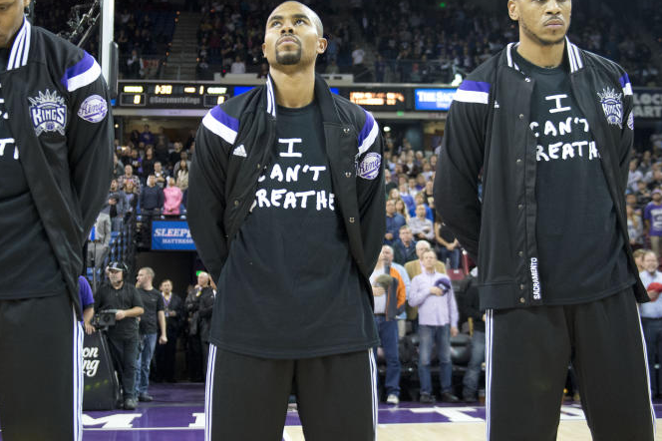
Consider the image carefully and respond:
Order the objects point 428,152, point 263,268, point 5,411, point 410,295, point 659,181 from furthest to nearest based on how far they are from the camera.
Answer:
point 428,152
point 659,181
point 410,295
point 263,268
point 5,411

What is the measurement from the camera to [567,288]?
2.75 m

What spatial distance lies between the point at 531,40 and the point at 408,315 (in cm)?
806

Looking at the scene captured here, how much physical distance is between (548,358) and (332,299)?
77 centimetres

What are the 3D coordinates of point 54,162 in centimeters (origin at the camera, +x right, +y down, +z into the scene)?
(-89, -19, 242)

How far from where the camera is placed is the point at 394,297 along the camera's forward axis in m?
9.73

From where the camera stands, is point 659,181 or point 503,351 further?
point 659,181

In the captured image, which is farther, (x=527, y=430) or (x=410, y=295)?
(x=410, y=295)

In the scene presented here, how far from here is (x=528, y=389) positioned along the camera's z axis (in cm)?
269

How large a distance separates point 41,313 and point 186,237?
1352 centimetres

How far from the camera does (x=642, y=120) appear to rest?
25.2 meters

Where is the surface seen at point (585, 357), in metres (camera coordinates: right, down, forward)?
(0.87, 0.47, 2.73)

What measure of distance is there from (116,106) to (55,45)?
20043mm

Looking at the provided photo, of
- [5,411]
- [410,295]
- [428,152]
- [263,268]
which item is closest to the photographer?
[5,411]

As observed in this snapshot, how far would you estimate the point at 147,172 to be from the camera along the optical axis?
19446mm

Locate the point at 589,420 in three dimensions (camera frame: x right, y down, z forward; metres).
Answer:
(0.90, 0.69, 2.77)

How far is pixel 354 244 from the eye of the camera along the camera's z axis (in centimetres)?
275

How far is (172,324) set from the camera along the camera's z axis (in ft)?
40.6

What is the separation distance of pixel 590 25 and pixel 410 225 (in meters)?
19.3

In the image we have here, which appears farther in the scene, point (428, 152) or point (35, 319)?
point (428, 152)

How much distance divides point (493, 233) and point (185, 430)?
5729mm

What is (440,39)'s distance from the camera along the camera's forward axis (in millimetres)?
28420

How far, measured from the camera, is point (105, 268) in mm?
12351
